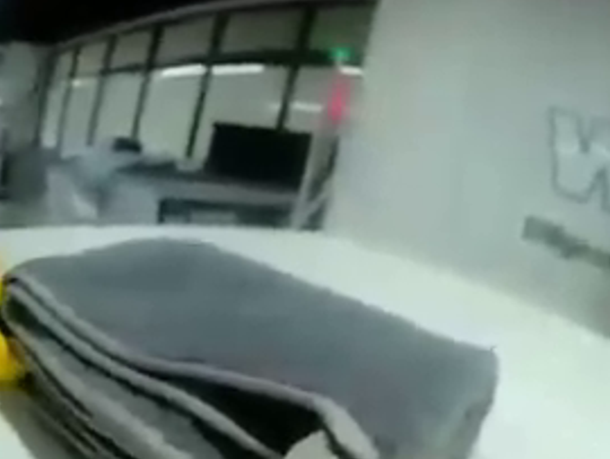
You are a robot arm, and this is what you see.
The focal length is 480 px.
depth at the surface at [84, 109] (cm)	519.5
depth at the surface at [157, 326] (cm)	15.9
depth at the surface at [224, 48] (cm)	418.8
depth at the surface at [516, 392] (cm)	32.5
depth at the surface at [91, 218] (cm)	224.8
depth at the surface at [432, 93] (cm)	253.2
